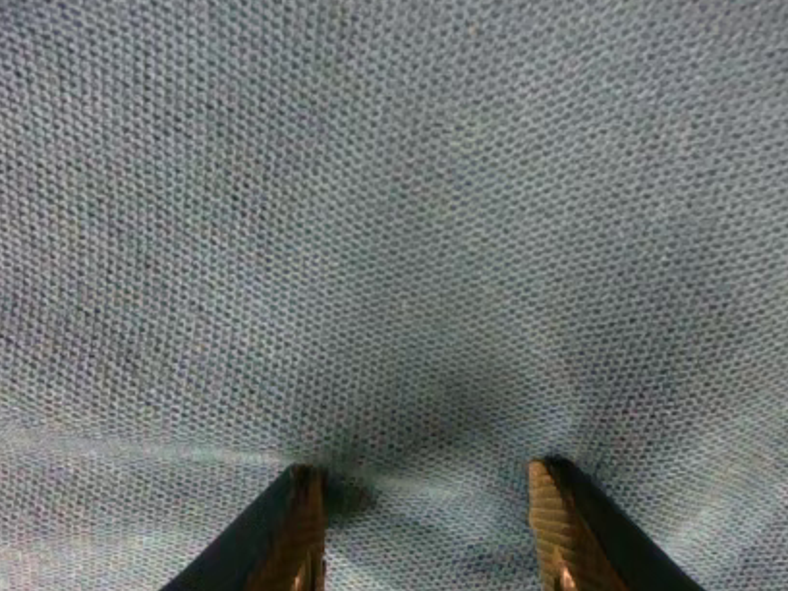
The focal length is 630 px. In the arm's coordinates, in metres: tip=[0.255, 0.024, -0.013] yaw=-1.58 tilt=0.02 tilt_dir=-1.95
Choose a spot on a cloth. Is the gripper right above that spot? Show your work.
Cloth: pixel (410, 199)
Spot straight below the gripper: (444, 487)
Offset right in the picture ≈ -0.004 m
Offset up in the picture ≈ 0.046 m
Picture right, in the arm's axes = (cos(yaw), sin(yaw)) = (cos(-1.58), sin(-1.58)) = (-0.009, -1.000)
Picture up, in the arm's axes = (-sin(yaw), cos(yaw)) = (1.000, -0.009)
Move = offset right × picture right + offset up × picture up = -0.004 × (-0.009, -1.000) + 0.046 × (1.000, -0.009) = (0.046, 0.004) m
Goal = tip + move = (0.255, 0.024) + (0.046, 0.004) = (0.301, 0.028) m
Distance to move = √(0.046² + 0.004²) = 0.046 m
Lined up (within 0.02 m)? 0.046 ≥ 0.02, so no
